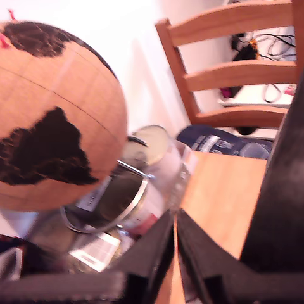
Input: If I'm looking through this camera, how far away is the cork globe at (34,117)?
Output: 31cm
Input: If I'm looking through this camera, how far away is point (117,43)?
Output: 76cm
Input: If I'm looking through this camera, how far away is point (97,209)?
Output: 54cm
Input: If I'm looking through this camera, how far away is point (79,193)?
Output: 39cm
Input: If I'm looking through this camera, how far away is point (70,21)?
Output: 64cm
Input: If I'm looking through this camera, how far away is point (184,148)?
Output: 63cm
